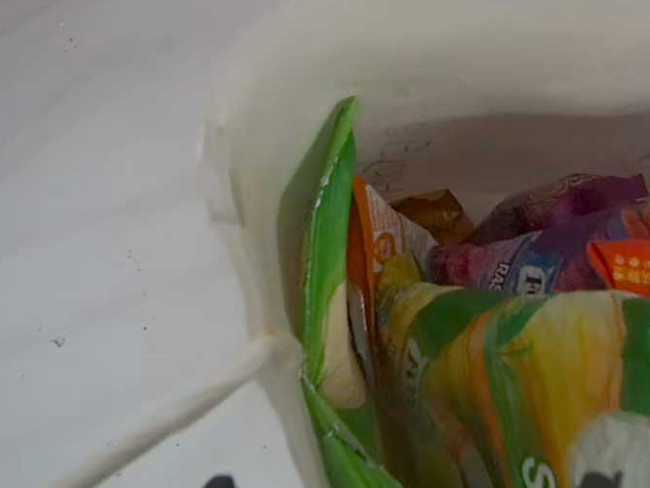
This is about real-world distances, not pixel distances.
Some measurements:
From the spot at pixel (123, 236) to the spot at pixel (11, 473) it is 4.3 inches.
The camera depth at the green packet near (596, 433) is 4.8 inches.
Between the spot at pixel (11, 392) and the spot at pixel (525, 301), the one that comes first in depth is the spot at pixel (525, 301).
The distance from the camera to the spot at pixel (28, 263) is 13.9 inches.
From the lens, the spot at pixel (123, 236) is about 14.2 inches away.
